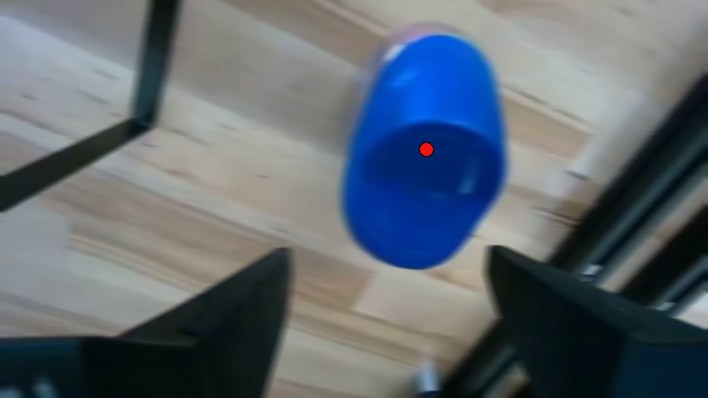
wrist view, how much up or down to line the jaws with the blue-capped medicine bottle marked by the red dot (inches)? up: 1.3 inches
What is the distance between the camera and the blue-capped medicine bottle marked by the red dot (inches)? 4.2 inches
